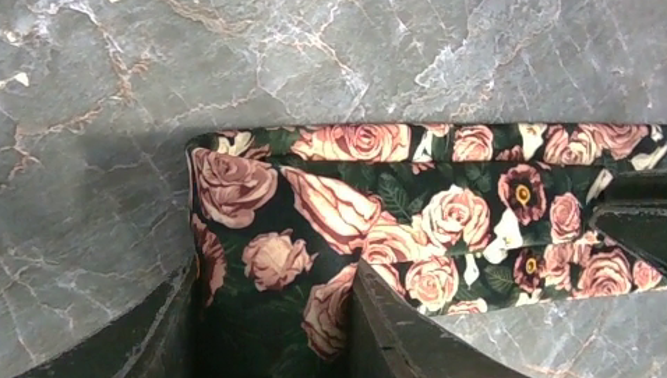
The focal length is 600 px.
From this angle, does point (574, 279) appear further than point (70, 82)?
Yes

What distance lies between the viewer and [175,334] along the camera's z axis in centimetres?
9.4

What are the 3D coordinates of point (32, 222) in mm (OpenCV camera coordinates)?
(-76, 8, 146)

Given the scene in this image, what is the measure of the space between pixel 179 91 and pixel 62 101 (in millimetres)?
31

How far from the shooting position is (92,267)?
0.16 metres

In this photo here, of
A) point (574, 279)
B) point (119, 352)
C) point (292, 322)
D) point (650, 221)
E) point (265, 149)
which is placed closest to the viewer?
point (119, 352)

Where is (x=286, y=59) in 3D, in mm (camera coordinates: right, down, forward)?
(-15, -39, 183)

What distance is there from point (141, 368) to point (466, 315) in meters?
0.18

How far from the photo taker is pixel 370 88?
0.20 metres

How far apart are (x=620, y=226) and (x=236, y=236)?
0.547 ft

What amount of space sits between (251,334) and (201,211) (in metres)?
0.03

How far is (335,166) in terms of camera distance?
0.596 feet

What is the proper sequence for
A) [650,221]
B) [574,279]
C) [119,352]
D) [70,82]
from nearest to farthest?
[119,352] < [70,82] < [650,221] < [574,279]

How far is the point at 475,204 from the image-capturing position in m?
0.22

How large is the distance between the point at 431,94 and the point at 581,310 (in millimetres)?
129

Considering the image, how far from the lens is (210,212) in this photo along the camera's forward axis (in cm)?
13.4

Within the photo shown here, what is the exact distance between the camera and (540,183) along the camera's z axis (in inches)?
9.24

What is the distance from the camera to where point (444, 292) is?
216 mm

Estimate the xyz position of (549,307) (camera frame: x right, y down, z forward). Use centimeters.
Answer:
(9.0, 5.0, 26.2)

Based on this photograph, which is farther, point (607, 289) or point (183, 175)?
point (607, 289)

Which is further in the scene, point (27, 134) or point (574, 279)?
point (574, 279)

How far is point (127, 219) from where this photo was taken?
16.0cm

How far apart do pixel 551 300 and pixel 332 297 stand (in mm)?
147
